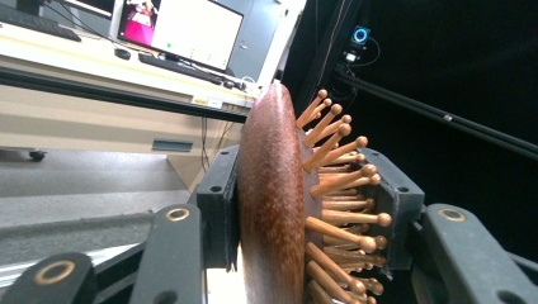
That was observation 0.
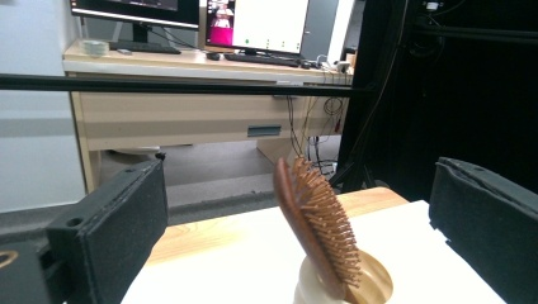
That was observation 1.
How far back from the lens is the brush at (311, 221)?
approximately 0.20m

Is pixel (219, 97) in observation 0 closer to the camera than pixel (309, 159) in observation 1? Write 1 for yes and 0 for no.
1

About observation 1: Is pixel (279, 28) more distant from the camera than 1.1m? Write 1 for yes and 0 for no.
1

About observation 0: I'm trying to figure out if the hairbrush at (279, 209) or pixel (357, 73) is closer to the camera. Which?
the hairbrush at (279, 209)

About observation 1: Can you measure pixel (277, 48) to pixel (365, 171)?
approximately 0.93m

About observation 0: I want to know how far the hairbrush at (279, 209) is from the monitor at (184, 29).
approximately 1.65m

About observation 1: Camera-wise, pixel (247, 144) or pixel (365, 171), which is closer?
pixel (365, 171)

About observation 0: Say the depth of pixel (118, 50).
approximately 1.25m

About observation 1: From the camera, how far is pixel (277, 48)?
approximately 1.73m

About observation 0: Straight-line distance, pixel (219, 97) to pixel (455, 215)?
approximately 1.41m

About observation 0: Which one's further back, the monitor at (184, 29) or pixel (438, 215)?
the monitor at (184, 29)

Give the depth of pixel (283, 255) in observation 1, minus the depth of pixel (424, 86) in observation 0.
-0.68m

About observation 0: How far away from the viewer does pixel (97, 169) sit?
approximately 1.65m

